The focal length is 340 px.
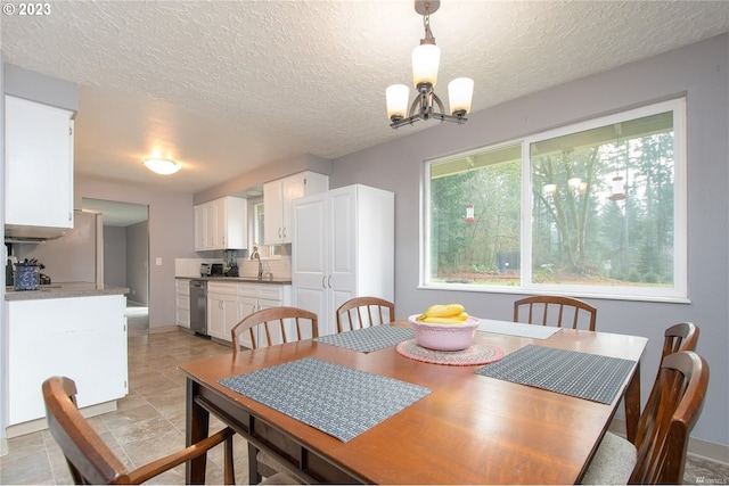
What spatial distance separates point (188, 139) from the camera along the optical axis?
11.2ft

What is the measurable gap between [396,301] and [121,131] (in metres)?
3.08

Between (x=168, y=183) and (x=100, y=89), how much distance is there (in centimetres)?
309

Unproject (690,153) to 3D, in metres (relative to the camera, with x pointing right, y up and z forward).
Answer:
(1.91, 0.53, 1.98)

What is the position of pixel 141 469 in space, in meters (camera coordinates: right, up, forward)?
(-0.50, -0.51, 0.77)

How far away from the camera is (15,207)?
7.11ft

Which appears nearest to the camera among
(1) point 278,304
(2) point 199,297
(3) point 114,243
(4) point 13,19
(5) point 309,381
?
(5) point 309,381

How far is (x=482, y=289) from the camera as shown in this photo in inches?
111

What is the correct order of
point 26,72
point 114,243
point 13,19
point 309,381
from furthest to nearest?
1. point 114,243
2. point 26,72
3. point 13,19
4. point 309,381

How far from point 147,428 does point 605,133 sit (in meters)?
3.73

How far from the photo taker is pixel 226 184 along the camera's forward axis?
5.25m

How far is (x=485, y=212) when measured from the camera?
117 inches

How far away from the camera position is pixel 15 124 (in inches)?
84.7

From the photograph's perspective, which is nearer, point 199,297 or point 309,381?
point 309,381

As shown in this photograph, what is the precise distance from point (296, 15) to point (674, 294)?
8.82 feet

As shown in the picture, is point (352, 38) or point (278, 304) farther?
point (278, 304)

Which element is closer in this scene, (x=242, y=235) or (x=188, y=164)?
(x=188, y=164)

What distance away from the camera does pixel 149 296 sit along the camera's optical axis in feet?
17.5

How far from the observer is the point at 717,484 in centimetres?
168

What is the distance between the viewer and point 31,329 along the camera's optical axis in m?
2.18

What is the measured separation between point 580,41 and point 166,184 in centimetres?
550

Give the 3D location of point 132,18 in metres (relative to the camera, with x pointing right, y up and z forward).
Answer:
(-1.17, 1.13, 1.70)

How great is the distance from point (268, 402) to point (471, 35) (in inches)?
80.3
